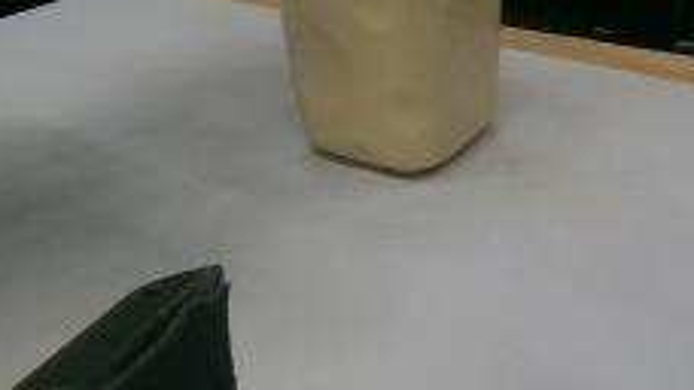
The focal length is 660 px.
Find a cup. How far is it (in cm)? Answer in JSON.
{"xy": [391, 31], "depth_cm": 26.8}
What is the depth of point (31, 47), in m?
0.498
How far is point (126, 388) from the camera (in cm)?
6.7
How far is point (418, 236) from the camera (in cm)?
27.7
